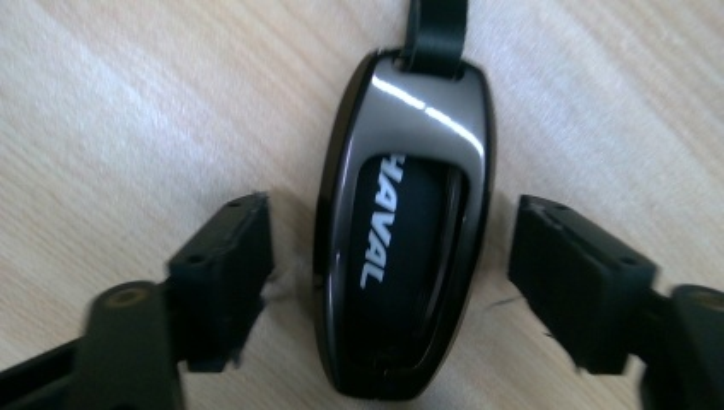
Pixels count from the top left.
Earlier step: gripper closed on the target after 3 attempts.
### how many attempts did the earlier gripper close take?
3 attempts

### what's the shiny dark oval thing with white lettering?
a car key fob

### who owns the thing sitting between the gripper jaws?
Can't tell who owns it from the photo.

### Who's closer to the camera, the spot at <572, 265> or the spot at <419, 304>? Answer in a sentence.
The spot at <572, 265> is closest.

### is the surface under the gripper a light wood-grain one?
Yes, it's a light surface with wood grain.

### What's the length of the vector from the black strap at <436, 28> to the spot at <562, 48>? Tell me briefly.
Looks like 1.6 in.

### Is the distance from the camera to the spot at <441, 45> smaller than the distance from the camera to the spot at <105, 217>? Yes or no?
Yes

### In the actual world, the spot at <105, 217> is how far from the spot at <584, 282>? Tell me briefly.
4.5 in

